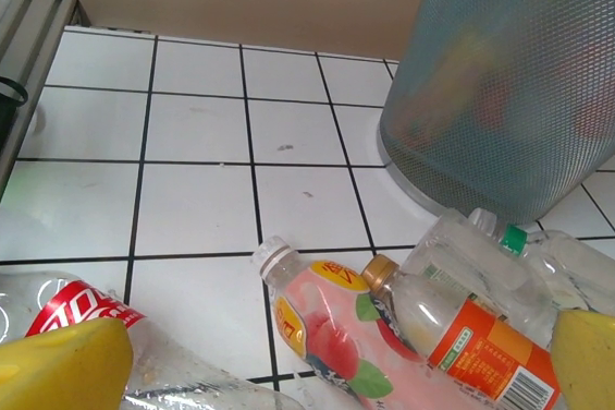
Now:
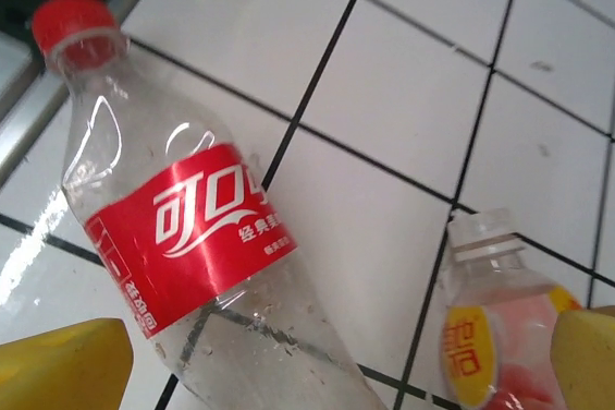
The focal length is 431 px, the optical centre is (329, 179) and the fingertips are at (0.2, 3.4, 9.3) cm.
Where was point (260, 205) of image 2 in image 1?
[110, 303]
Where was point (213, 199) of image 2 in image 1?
[77, 311]
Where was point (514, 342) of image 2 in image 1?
[302, 302]
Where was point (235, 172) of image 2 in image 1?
[86, 292]
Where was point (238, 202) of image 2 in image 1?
[94, 306]
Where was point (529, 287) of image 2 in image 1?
[301, 269]
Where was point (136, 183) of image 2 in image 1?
[25, 331]
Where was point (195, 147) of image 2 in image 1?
[56, 291]
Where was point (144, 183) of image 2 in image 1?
[30, 327]
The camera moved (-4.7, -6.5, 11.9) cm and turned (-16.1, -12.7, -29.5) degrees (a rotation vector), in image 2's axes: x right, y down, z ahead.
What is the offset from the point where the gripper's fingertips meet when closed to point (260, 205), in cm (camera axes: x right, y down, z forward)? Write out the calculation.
Match in image 1: (110, 303)
Lens distortion: small
With the camera's turn undone = (110, 303) rotated by (16.1, 12.7, 29.5) degrees = (218, 90)
Parallax in y = 90 - 205 = -115 px
Pixels from centre = 90 - 179 = -89 px
Depth = (focal length * move down - pixels from centre * move ahead) / parallax = (431 * (-6.5) - (-89) * 11.9) / (-115) = (-2801.5 - (-1059.1)) / (-115) = -1742.4 / (-115) = 15.2 cm
Right of the camera = (x - centre x) * depth / focal length = (260 - 329) * 15.2 / 431 = -2.4 cm
Down from the camera = (y - centre y) * depth / focal length = (205 - 179) * 15.2 / 431 = 0.9 cm
From the fingertips = (right, down, depth) - fingertips = (-2.4, 0.9, 15.2) - (0.2, 3.4, 9.3) = (-2.6, -2.5, 5.9) cm
Would the fingertips close on that exact spot? no
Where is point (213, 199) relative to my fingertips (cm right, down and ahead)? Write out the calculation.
Match in image 1: (77, 311)
Lens distortion: small
With the camera's turn undone = (77, 311) rotated by (16.1, 12.7, 29.5) degrees = (191, 82)
Parallax in y = 82 - 199 = -117 px
Pixels from centre = 82 - 179 = -97 px
Depth = (focal length * move down - pixels from centre * move ahead) / parallax = (431 * (-6.5) - (-97) * 11.9) / (-117) = (-2801.5 - (-1154.3)) / (-117) = -1647.2 / (-117) = 14.1 cm
Right of the camera = (x - centre x) * depth / focal length = (213 - 329) * 14.1 / 431 = -3.8 cm
Down from the camera = (y - centre y) * depth / focal length = (199 - 179) * 14.1 / 431 = 0.7 cm
From the fingertips = (right, down, depth) - fingertips = (-3.8, 0.7, 14.1) - (0.2, 3.4, 9.3) = (-4.0, -2.7, 4.8) cm
Would the fingertips close on that exact spot? no
